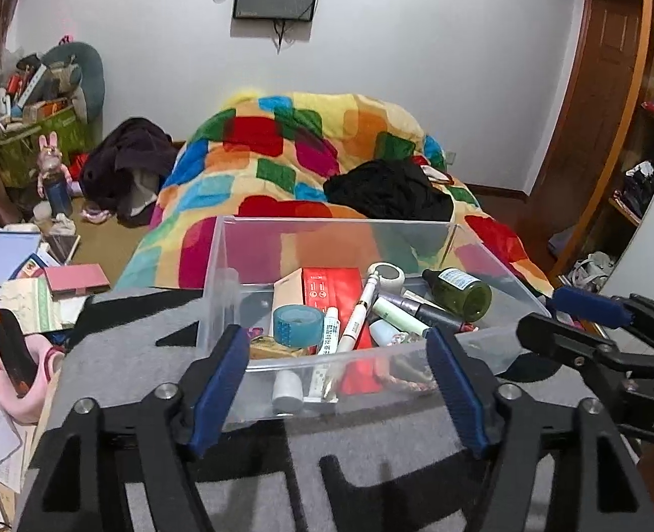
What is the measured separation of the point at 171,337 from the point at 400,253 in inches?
9.40

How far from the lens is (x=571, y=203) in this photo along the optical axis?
165.3cm

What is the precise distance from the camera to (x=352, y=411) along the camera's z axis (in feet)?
0.671

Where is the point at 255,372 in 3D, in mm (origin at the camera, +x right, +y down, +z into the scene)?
(-37, 54, 148)

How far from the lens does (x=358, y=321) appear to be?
9.43 inches

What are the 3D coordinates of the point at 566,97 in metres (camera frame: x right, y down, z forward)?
(1.769, -1.224, 1.512)

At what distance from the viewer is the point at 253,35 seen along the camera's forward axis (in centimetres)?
122.1

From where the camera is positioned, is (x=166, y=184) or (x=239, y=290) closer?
(x=239, y=290)

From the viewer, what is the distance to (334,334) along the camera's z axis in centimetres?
23.3

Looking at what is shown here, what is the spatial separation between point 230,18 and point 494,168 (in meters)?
2.057

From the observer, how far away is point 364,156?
85.7 cm

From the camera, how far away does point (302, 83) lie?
145.7 cm

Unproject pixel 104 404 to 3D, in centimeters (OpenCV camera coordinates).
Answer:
(-16.2, 10.2, 16.5)

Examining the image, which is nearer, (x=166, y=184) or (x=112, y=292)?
(x=112, y=292)

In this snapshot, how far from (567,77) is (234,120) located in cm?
236.5

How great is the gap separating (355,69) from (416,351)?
1696 mm

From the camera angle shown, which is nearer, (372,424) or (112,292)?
(372,424)

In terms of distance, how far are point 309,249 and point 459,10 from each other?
1.893 m

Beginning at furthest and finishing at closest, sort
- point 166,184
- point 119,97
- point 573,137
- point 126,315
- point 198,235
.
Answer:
point 573,137 → point 119,97 → point 166,184 → point 198,235 → point 126,315

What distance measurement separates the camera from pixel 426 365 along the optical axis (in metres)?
0.186

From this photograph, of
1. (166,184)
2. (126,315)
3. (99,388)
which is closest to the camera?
(99,388)

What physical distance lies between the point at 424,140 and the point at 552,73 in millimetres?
1743

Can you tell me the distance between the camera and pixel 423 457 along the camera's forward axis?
0.577ft
